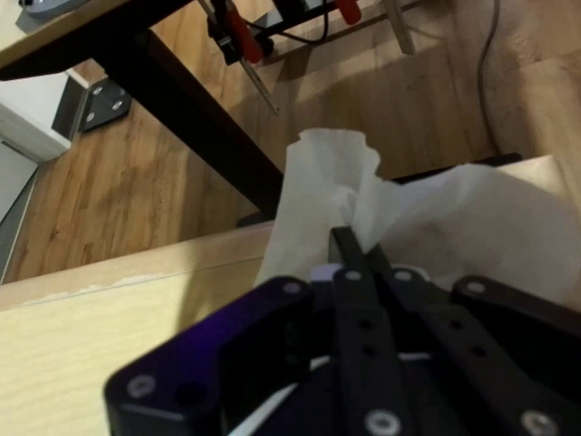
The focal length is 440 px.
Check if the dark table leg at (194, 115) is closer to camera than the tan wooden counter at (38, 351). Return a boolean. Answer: false
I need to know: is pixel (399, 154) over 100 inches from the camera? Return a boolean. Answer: false
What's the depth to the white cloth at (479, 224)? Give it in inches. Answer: 6.3 inches
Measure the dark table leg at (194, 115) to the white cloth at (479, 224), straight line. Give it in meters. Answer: 0.610 meters
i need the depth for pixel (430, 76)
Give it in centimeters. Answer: 117.9 centimeters
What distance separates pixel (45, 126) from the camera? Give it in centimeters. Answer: 181.3 centimeters
